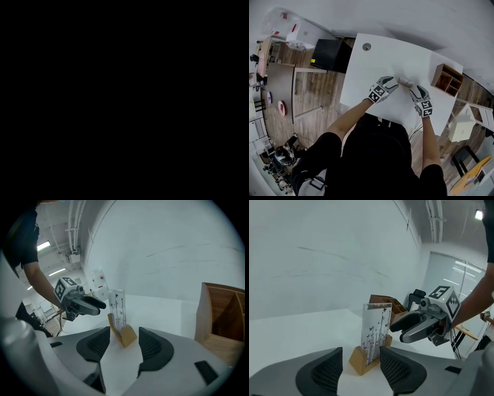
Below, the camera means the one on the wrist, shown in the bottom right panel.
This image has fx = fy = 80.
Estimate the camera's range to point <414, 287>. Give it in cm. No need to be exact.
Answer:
Approx. 224 centimeters
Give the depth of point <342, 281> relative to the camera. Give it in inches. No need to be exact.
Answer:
Approx. 23 inches
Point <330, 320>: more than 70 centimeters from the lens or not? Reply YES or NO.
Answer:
NO
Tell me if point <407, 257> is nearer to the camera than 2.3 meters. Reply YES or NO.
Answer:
YES
